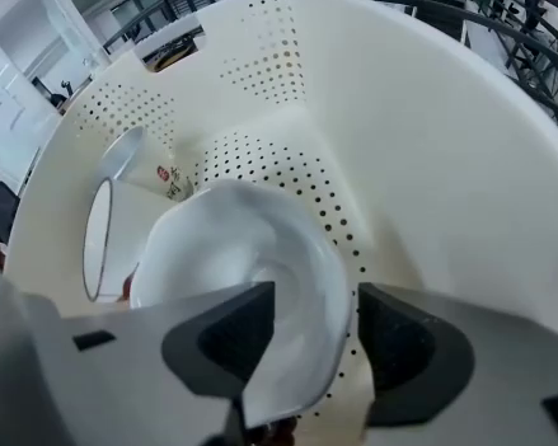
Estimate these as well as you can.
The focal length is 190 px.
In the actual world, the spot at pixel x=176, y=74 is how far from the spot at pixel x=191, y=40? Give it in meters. 0.541 meters
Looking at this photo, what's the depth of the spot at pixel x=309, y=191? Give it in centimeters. 17.0 centimeters
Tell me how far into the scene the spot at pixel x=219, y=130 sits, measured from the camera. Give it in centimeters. 22.6 centimeters
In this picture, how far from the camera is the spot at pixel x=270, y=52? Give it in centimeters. 14.8 centimeters
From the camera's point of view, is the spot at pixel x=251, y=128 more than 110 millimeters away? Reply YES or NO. YES
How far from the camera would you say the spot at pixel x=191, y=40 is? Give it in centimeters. 43.4 centimeters
